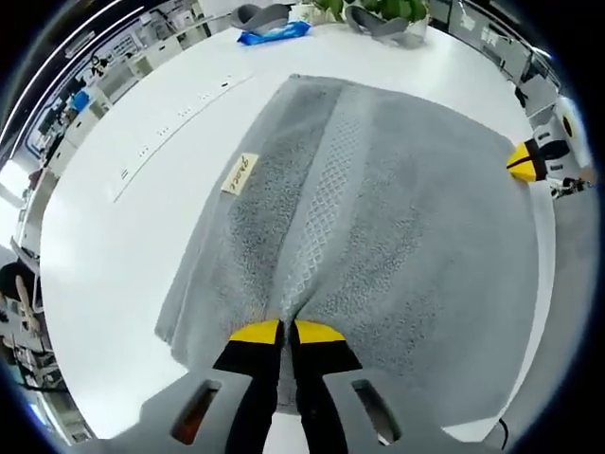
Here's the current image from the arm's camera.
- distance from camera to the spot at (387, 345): 10 centimetres
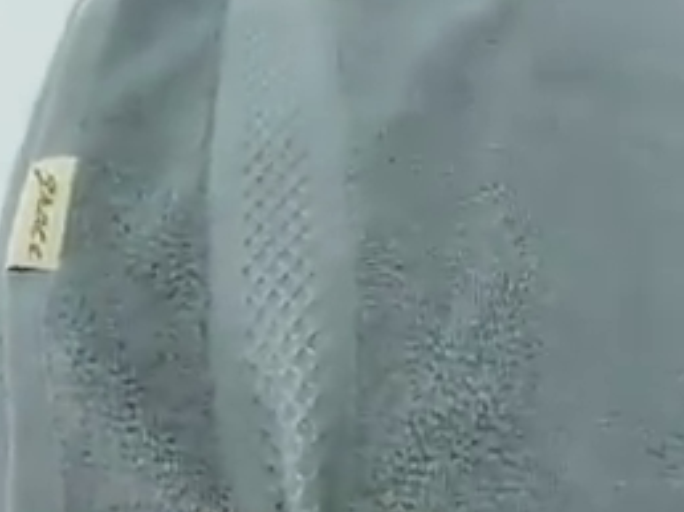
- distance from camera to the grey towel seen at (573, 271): 14 centimetres
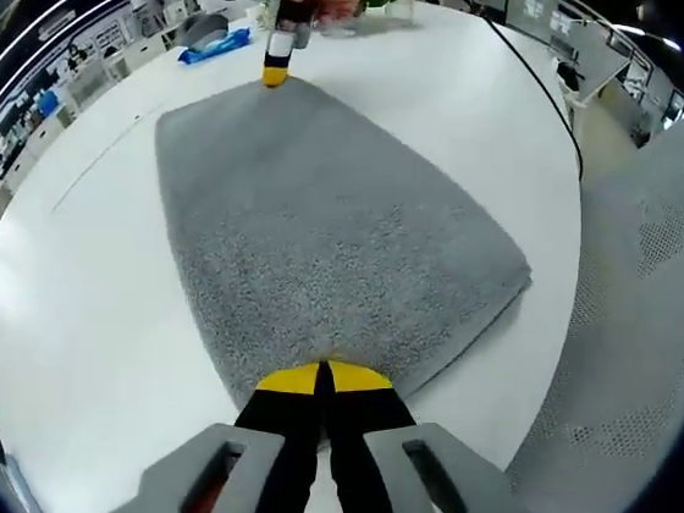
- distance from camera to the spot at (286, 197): 16 centimetres
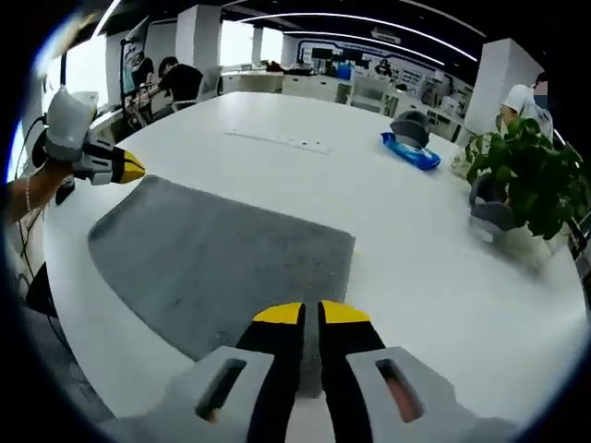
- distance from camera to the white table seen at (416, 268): 21 centimetres
